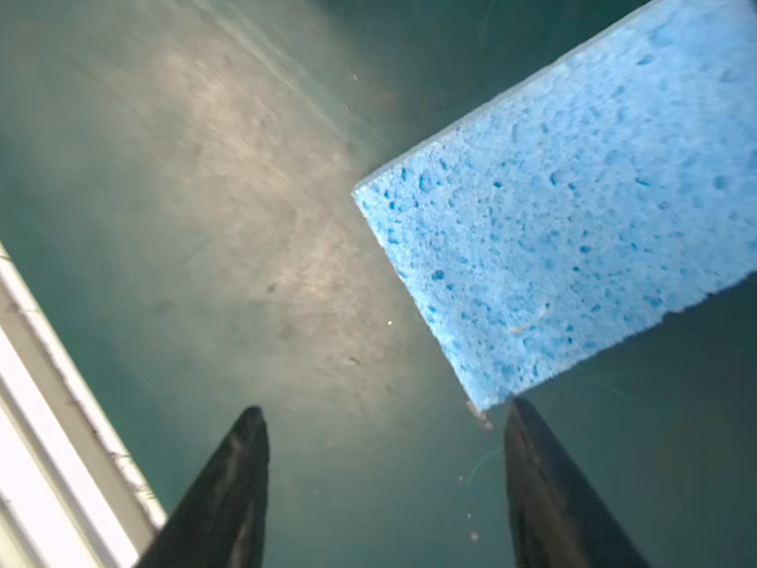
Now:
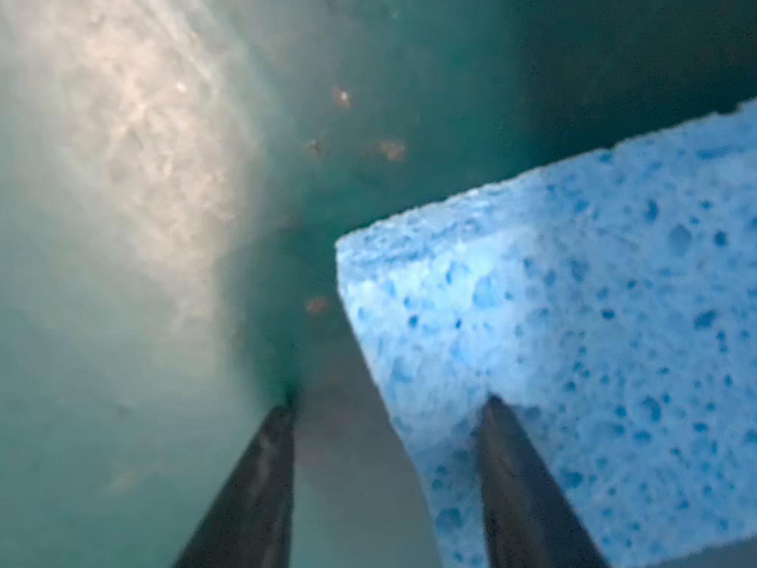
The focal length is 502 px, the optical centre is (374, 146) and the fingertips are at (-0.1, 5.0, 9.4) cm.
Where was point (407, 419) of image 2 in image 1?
[403, 268]
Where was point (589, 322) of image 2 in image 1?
[488, 191]
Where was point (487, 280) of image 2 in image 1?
[424, 176]
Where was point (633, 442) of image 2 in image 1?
[547, 267]
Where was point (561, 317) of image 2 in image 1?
[471, 191]
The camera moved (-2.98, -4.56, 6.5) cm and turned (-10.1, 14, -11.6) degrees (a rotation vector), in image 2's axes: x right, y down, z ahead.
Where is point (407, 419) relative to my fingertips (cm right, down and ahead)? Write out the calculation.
Same point in image 1: (403, 268)
Lens distortion: small
Corrected for the turn = (403, 268) rotated by (10.1, -14, 11.6) degrees = (264, 170)
Parallax in y = 170 - 419 = -249 px
Pixels from centre = 170 - 146 = 24 px
Depth = (focal length * move down - pixels from centre * move ahead) / parallax = (502 * (-4.56) - 24 * 6.5) / (-249) = (-2289.12 - 156) / (-249) = -2445.12 / (-249) = 9.8 cm
Right of the camera ~ 0.6 cm
Down from the camera ~ 5.0 cm
From the fingertips = (right, down, depth) - fingertips = (0.6, 5.0, 9.8) - (-0.1, 5.0, 9.4) = (0.7, 0.0, 0.4) cm
If I closed now, would that point be between the fingertips? yes
